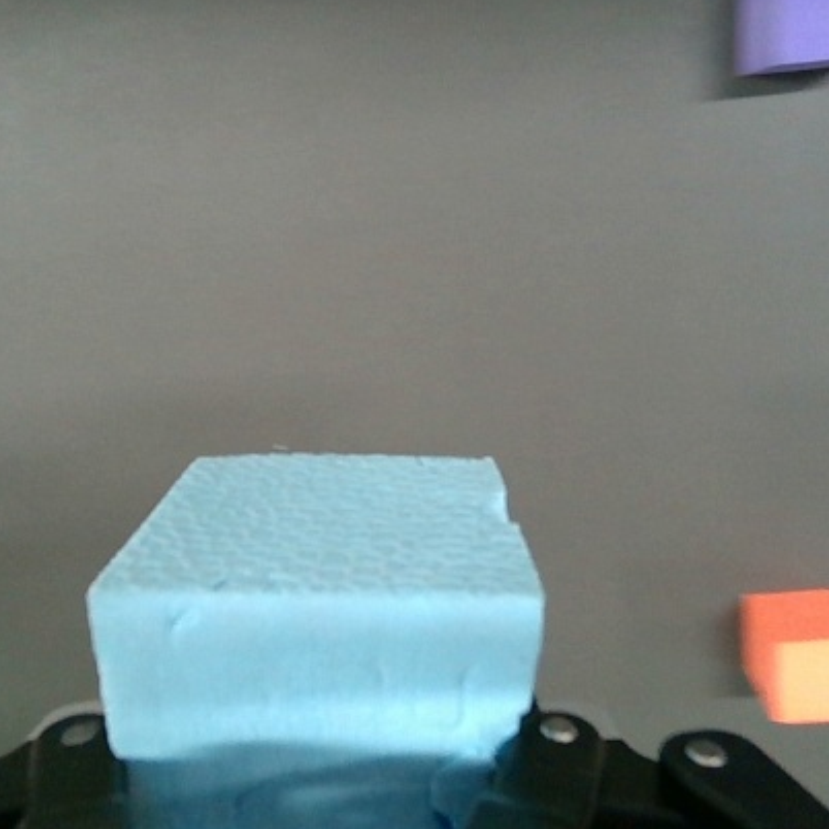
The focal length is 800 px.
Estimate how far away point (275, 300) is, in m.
0.55
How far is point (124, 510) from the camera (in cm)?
60.4
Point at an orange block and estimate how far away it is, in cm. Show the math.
Location: (809, 652)
Edge pixels: (807, 591), (814, 723)
Span in pixels = √((814 - 807)² + (723 - 591)²) = 132 px
Physical span ≈ 8.5 cm
Distance = focal length × physical span / span in pixels = 800 × 8.5 / 132 = 51.5 cm
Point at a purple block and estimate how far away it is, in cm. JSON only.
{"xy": [821, 1], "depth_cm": 41.2}
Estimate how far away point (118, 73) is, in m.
0.52
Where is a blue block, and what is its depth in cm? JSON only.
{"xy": [318, 603], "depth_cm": 9.6}
